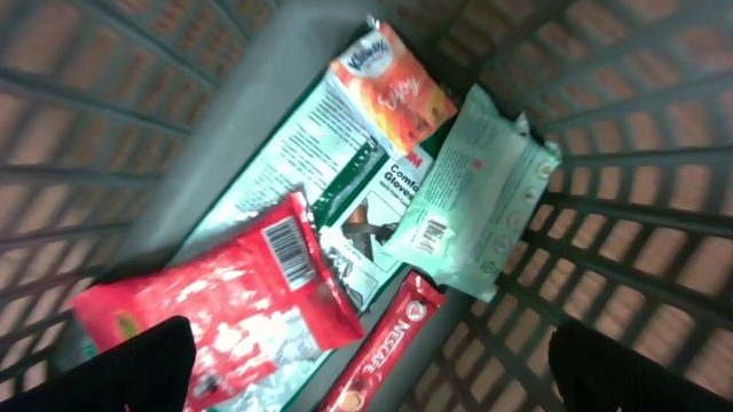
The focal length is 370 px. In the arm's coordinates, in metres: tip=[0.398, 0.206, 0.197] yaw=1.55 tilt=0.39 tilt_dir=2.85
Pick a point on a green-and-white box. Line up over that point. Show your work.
Green-and-white box: pixel (304, 172)
Where the gripper would land: (341, 235)
Error right in the picture ≈ -0.027 m
Error up in the picture ≈ 0.043 m
Picture right, in the arm's axes = (cos(yaw), sin(yaw)) = (cos(1.55), sin(1.55)) = (0.021, 1.000)
Picture up, in the arm's axes = (-sin(yaw), cos(yaw)) = (-1.000, 0.021)
Move = error right × picture right + error up × picture up = -0.027 × (0.021, 1.000) + 0.043 × (-1.000, 0.021) = (-0.044, -0.026) m
New position = tip + move = (0.398, 0.206) + (-0.044, -0.026) = (0.354, 0.180) m
Distance to move = √((-0.044)² + (-0.026)²) = 0.051 m
Already lined up (within 0.02 m)? 0.051 ≥ 0.02, so no
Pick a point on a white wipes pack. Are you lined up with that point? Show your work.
White wipes pack: pixel (471, 196)
Where the gripper would land: (341, 235)
Error right in the picture ≈ 0.087 m
Error up in the picture ≈ 0.029 m
Picture right, in the arm's axes = (cos(yaw), sin(yaw)) = (cos(1.55), sin(1.55)) = (0.021, 1.000)
Picture up, in the arm's axes = (-sin(yaw), cos(yaw)) = (-1.000, 0.021)
Move = error right × picture right + error up × picture up = 0.087 × (0.021, 1.000) + 0.029 × (-1.000, 0.021) = (-0.027, 0.088) m
New position = tip + move = (0.398, 0.206) + (-0.027, 0.088) = (0.371, 0.294) m
Distance to move = √((-0.027)² + 0.088²) = 0.092 m
Lined up (within 0.02 m)? 0.092 ≥ 0.02, so no
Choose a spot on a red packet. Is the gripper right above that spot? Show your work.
Red packet: pixel (219, 309)
Where the gripper would land: (341, 235)
Error right in the picture ≈ -0.077 m
Error up in the picture ≈ -0.042 m
Picture right, in the arm's axes = (cos(yaw), sin(yaw)) = (cos(1.55), sin(1.55)) = (0.021, 1.000)
Picture up, in the arm's axes = (-sin(yaw), cos(yaw)) = (-1.000, 0.021)
Move = error right × picture right + error up × picture up = -0.077 × (0.021, 1.000) + (-0.042) × (-1.000, 0.021) = (0.040, -0.078) m
New position = tip + move = (0.398, 0.206) + (0.040, -0.078) = (0.438, 0.128) m
Distance to move = √(0.040² + (-0.078)²) = 0.088 m
Lined up (within 0.02 m)? 0.088 ≥ 0.02, so no
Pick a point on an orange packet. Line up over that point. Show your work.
Orange packet: pixel (389, 97)
Where the gripper would land: (341, 235)
Error right in the picture ≈ 0.028 m
Error up in the picture ≈ 0.091 m
Picture right, in the arm's axes = (cos(yaw), sin(yaw)) = (cos(1.55), sin(1.55)) = (0.021, 1.000)
Picture up, in the arm's axes = (-sin(yaw), cos(yaw)) = (-1.000, 0.021)
Move = error right × picture right + error up × picture up = 0.028 × (0.021, 1.000) + 0.091 × (-1.000, 0.021) = (-0.090, 0.030) m
New position = tip + move = (0.398, 0.206) + (-0.090, 0.030) = (0.308, 0.236) m
Distance to move = √((-0.090)² + 0.030²) = 0.095 m
Already lined up (within 0.02 m)? 0.095 ≥ 0.02, so no
